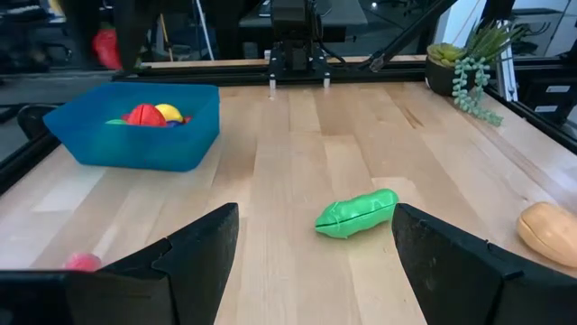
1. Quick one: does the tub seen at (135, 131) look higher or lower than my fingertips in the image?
higher
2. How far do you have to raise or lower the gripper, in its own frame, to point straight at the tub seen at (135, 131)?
0.020 m down
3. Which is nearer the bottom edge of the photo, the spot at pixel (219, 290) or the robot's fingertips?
the spot at pixel (219, 290)
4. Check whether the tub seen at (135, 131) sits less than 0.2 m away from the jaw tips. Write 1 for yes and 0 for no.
0
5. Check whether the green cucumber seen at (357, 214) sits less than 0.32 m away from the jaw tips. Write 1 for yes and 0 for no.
1
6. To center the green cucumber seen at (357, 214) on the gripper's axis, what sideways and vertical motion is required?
0.049 m to the right; 0.077 m down
